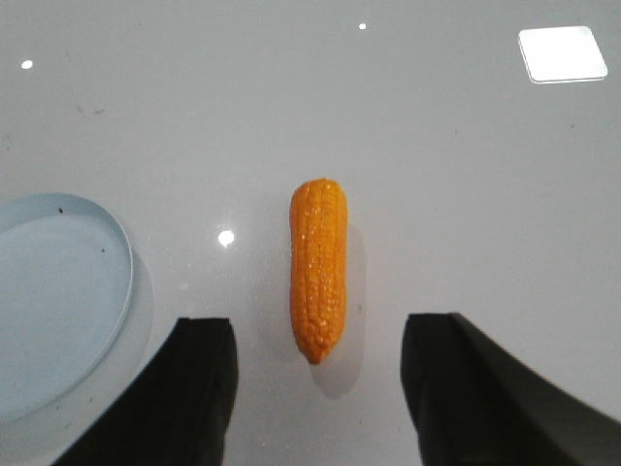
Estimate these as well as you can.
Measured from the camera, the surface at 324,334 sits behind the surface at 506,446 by 240 millimetres.
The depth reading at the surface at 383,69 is 476 millimetres.
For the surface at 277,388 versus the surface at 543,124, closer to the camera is the surface at 277,388.
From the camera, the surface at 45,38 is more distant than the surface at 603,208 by 171 millimetres.
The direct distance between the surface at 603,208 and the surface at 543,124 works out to 91 millimetres.
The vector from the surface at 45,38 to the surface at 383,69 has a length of 386 millimetres.
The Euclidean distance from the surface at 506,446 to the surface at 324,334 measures 244 millimetres.
